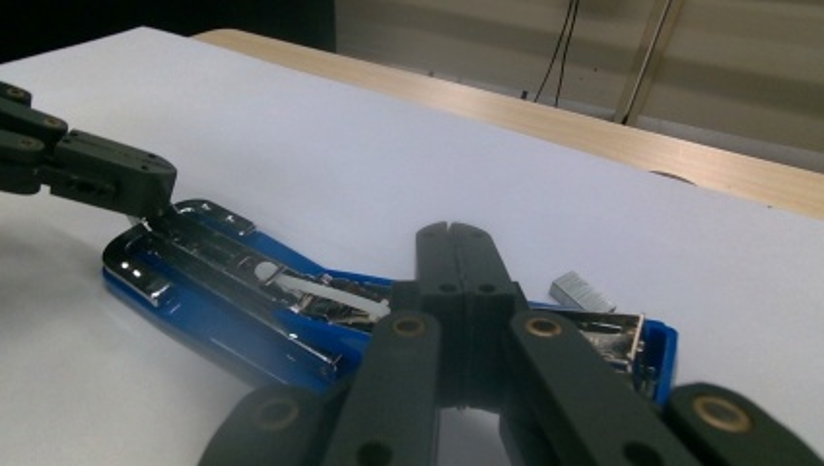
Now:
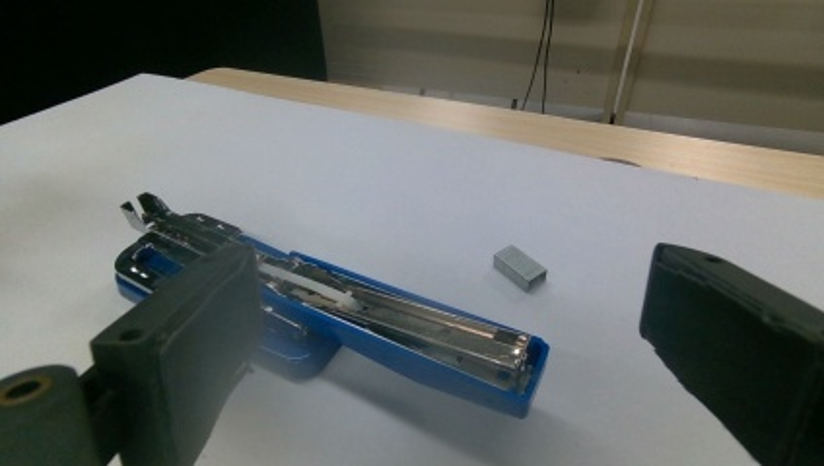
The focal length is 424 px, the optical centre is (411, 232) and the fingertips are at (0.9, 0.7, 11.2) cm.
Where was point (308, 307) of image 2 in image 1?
[337, 327]
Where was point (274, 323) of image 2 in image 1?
[297, 352]
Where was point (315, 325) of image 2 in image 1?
[347, 351]
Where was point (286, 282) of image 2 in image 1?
[314, 298]
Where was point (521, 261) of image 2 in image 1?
[585, 292]
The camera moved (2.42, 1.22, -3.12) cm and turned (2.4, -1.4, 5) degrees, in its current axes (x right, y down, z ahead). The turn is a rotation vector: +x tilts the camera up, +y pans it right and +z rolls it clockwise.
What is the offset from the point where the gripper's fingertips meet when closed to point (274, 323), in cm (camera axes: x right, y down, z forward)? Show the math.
In image 1: (297, 352)
Lens distortion: small
Without the rotation = (297, 352) rotated by (-2.4, 1.4, -5) degrees = (318, 380)
Disparity in y = 380 - 323 = 57 px
Pixels from centre = 380 - 232 = 148 px
Depth = (focal length * move down - pixels from centre * move ahead) / disparity = (424 * 1.22 - 148 * (-3.12)) / 57 = (517.28 - (-461.76)) / 57 = 979.04 / 57 = 17.2 cm
Right of the camera = (x - centre x) * depth / focal length = (274 - 411) * 17.2 / 424 = -5.6 cm
Down from the camera = (y - centre y) * depth / focal length = (323 - 232) * 17.2 / 424 = 3.7 cm
From the fingertips = (right, down, depth) - fingertips = (-5.6, 3.7, 17.2) - (0.9, 0.7, 11.2) = (-6.5, 3.0, 6.0) cm
Between the fingers? no
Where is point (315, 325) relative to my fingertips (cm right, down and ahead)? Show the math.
In image 1: (347, 351)
Lens distortion: small
Without the rotation = (347, 351) rotated by (-2.4, 1.4, -5) degrees = (368, 375)
Disparity in x = 368 - 315 = 53 px
Pixels from centre = 368 - 411 = -43 px
Depth = (focal length * move right - pixels from centre * move ahead) / disparity = (424 * 2.42 - (-43) * (-3.12)) / 53 = (1026.08 - 134.16) / 53 = 891.92 / 53 = 16.8 cm
Right of the camera = (x - centre x) * depth / focal length = (315 - 411) * 16.8 / 424 = -3.8 cm
Down from the camera = (y - centre y) * depth / focal length = (325 - 232) * 16.8 / 424 = 3.7 cm
From the fingertips = (right, down, depth) - fingertips = (-3.8, 3.7, 16.8) - (0.9, 0.7, 11.2) = (-4.7, 3.0, 5.6) cm
Between the fingers? no
